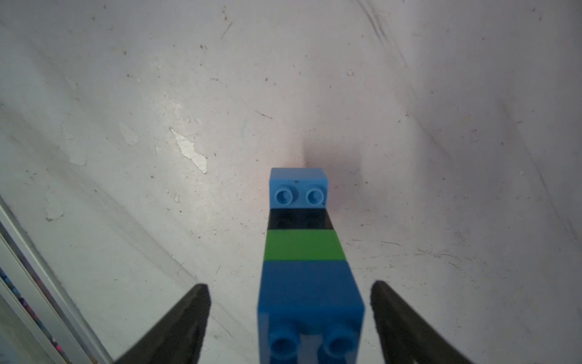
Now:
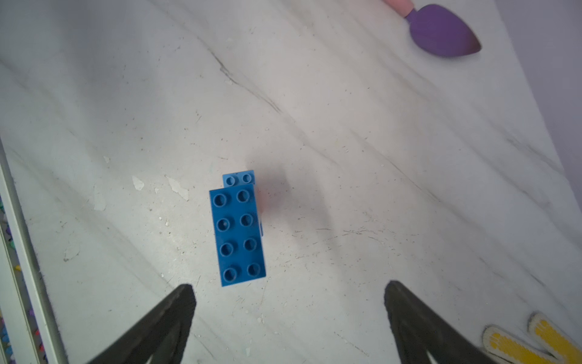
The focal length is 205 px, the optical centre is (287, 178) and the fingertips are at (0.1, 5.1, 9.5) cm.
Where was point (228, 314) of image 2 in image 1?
[250, 305]
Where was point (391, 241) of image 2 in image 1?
[476, 272]
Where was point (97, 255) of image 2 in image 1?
[87, 220]
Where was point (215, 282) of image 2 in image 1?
[238, 275]
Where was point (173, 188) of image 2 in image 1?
[183, 151]
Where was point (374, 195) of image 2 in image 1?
[483, 214]
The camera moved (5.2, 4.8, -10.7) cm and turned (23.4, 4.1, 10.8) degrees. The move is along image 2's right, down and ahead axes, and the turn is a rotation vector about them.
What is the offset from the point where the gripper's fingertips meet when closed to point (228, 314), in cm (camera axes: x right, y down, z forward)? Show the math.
Same point in image 1: (250, 305)
Lens distortion: small
Corrected for the turn = (250, 305) rotated by (-23.4, -4.1, -10.8) degrees = (260, 487)
Disparity in y = 487 - 314 = 173 px
Pixels from centre = 487 - 178 = 309 px
Depth = (focal length · move down - pixels from centre · move ahead) / disparity = (205 · 4.8 - 309 · (-10.7)) / 173 = (984 - (-3306.3)) / 173 = 4290.3 / 173 = 24.8 cm
Right of the camera ≈ -7.2 cm
Down from the camera ≈ 15.4 cm
From the fingertips = (right, down, depth) - fingertips = (-7.2, 15.4, 24.8) - (0.1, 5.1, 9.5) = (-7.3, 10.3, 15.3) cm
Would the fingertips close on that exact spot? no
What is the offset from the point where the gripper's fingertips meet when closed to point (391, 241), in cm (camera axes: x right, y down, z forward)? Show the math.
Same point in image 1: (476, 272)
Lens distortion: small
Corrected for the turn = (476, 272) rotated by (-23.4, -4.1, -10.8) degrees = (523, 340)
Disparity in x = 523 - 391 = 132 px
Pixels from centre = 523 - 287 = 236 px
Depth = (focal length · move right - pixels from centre · move ahead) / disparity = (205 · 5.2 - 236 · (-10.7)) / 132 = (1066 - (-2525.2)) / 132 = 3591.2 / 132 = 27.2 cm
Right of the camera ≈ 13.8 cm
Down from the camera ≈ 7.9 cm
From the fingertips = (right, down, depth) - fingertips = (13.8, 7.9, 27.2) - (0.1, 5.1, 9.5) = (13.7, 2.8, 17.7) cm
Would the fingertips close on that exact spot? no
